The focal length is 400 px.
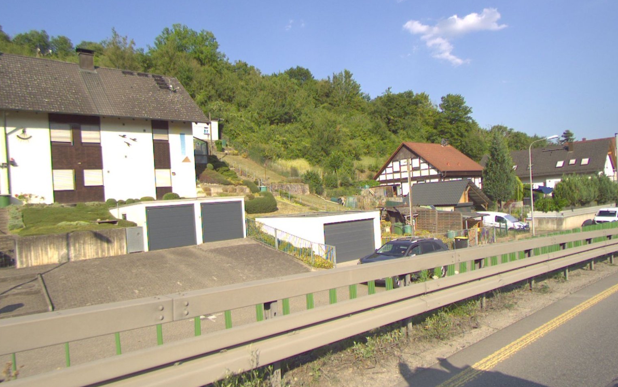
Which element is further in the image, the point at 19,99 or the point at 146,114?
the point at 146,114

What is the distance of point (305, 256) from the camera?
64.6 feet

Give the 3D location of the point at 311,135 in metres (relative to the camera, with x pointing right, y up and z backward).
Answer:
(0.37, 9.45, -68.56)

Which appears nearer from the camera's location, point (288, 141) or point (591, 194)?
point (591, 194)

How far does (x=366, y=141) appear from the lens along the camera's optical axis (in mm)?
76162

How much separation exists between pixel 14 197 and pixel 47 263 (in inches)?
360

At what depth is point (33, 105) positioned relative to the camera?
75.1 feet

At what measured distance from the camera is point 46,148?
935 inches

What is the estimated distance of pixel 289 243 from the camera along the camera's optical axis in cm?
2198

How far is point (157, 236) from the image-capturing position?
1963 centimetres

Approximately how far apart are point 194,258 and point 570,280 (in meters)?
14.8

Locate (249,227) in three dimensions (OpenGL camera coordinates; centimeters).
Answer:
(-368, -202, -2448)

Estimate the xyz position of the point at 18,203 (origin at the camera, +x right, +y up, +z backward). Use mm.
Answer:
(-17254, -545, -22658)

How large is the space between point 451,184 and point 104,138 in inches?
1212

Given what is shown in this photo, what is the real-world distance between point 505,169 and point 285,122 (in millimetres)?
33792

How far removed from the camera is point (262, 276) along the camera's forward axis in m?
17.4

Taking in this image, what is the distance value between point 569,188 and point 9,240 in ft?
143

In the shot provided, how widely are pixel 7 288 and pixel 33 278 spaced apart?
47.9 inches

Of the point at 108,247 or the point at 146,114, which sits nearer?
the point at 108,247

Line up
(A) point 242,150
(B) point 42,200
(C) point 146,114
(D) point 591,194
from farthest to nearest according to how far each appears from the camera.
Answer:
(A) point 242,150
(D) point 591,194
(C) point 146,114
(B) point 42,200

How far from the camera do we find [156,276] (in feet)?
52.3

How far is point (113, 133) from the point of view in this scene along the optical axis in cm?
2636

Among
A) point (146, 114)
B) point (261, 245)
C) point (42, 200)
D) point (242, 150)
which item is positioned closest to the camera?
point (261, 245)
